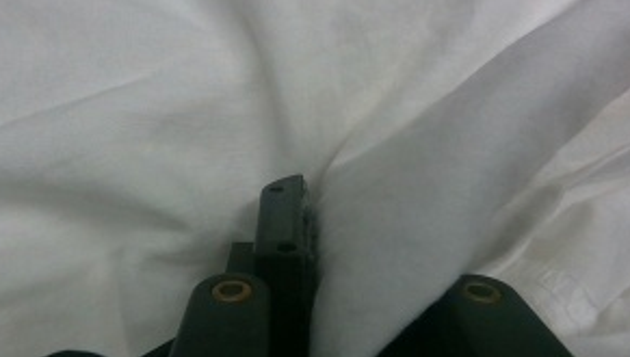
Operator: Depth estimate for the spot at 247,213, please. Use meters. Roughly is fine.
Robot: Its depth is about 0.14 meters.
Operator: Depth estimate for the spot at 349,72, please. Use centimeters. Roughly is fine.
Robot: Roughly 16 centimeters from the viewpoint.
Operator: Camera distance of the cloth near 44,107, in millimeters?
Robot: 145 millimeters, roughly.
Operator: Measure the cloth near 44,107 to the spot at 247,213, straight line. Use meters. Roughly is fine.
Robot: Estimated: 0.08 meters.
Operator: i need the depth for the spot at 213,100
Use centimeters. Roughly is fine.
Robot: Close to 15 centimeters.
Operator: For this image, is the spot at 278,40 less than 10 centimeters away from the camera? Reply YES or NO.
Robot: NO
